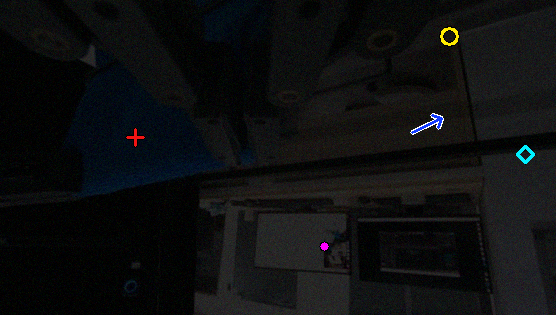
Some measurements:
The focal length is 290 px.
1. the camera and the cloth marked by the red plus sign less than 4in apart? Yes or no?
No
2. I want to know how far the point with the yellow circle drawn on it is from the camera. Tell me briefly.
I'd estimate 50.1in.
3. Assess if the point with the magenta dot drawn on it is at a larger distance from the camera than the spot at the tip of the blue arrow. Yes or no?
Yes
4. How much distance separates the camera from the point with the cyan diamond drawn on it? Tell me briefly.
Looks like 39.4in.
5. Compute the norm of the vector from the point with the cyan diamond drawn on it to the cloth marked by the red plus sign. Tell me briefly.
Just about 50.3in.
